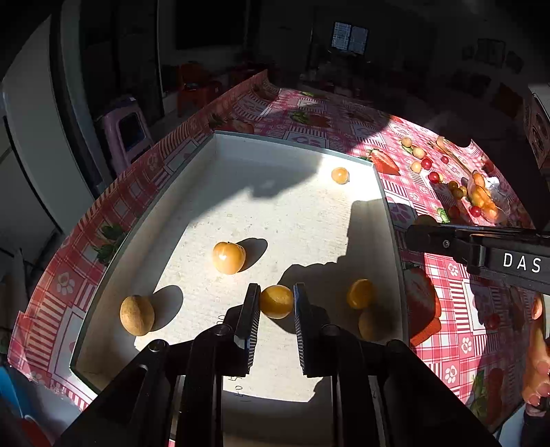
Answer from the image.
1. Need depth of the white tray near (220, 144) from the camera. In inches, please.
10.1 inches
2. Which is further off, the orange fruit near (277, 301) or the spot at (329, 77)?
The spot at (329, 77)
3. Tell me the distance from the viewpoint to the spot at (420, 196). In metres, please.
0.272 metres
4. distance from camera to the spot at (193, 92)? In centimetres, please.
149.1 centimetres
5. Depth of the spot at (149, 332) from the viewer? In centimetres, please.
12.2 centimetres
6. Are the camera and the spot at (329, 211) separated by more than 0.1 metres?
Yes
